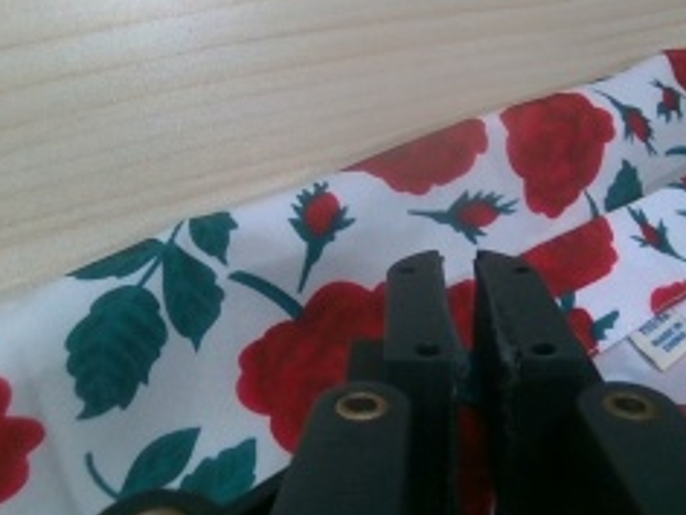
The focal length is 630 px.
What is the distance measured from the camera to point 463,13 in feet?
0.635

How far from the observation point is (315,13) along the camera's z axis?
0.583 feet

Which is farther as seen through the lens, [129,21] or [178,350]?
[129,21]

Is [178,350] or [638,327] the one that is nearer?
[178,350]

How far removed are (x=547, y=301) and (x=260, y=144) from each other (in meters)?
0.088

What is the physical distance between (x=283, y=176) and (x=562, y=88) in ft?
0.312

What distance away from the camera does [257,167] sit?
5.91 inches

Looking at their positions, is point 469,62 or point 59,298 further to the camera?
point 469,62

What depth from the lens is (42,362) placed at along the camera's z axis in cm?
9.3

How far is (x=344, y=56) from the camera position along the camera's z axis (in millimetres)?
173

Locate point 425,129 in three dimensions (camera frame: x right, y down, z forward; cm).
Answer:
(2.2, -3.4, 16.8)

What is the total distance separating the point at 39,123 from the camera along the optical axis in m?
0.142

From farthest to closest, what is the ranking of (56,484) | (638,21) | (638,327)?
(638,21), (638,327), (56,484)

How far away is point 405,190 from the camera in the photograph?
13.6 cm

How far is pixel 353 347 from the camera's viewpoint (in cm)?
9.0

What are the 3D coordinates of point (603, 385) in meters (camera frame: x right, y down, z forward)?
(0.031, 0.015, 0.072)

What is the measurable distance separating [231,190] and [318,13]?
0.213 ft

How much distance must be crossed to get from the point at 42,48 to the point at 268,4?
0.191ft

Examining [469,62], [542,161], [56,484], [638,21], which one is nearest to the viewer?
[56,484]

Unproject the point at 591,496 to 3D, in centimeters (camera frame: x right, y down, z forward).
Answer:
(2.7, 2.6, 6.5)

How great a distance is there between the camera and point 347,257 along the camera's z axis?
12.1 cm

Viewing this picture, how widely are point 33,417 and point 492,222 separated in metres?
0.100

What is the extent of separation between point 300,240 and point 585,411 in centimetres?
6.5
